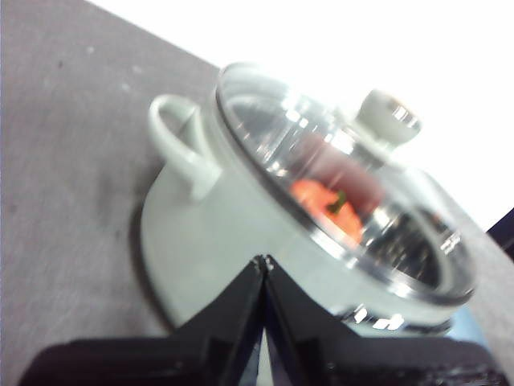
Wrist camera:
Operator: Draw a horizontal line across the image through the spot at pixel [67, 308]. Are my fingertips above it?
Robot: yes
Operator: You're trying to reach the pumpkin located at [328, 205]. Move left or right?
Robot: right
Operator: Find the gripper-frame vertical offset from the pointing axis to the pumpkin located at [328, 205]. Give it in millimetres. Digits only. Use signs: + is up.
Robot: -50
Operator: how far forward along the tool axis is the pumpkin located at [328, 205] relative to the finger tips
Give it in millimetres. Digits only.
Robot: 180
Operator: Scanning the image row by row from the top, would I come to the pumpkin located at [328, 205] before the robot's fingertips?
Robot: yes
